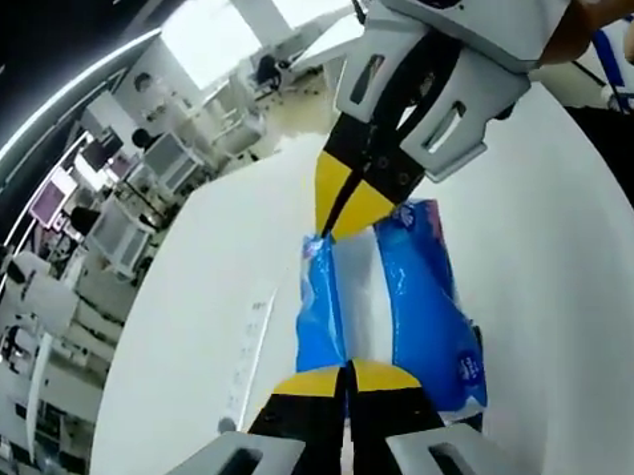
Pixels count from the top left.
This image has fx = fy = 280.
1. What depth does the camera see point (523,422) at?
roughly 171 millimetres
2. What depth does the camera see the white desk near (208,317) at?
roughly 504 millimetres
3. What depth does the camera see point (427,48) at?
roughly 96 millimetres
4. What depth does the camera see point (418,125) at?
roughly 107 millimetres
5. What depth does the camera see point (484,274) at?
roughly 290 millimetres
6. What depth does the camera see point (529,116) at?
roughly 386 millimetres
